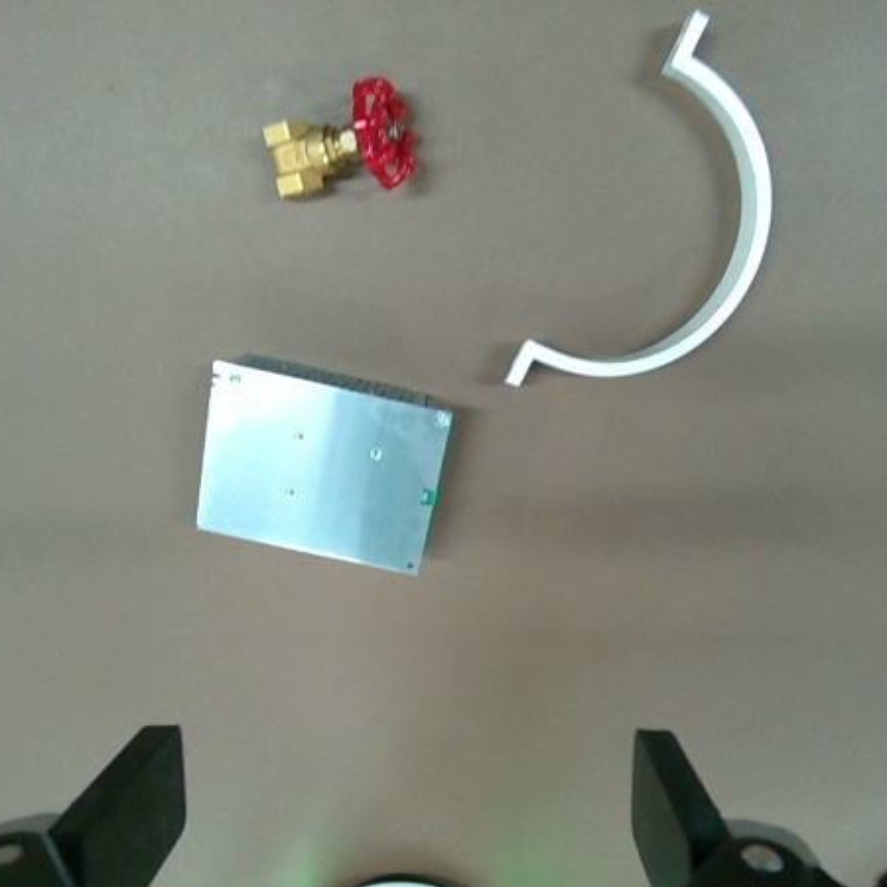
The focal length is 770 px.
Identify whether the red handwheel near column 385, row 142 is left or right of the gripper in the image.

From what I can see, left.

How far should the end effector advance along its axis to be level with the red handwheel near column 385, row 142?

I'd say 217 millimeters.

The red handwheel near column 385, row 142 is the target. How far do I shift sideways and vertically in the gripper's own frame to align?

The gripper should go 24 millimeters to the left and 205 millimeters up.

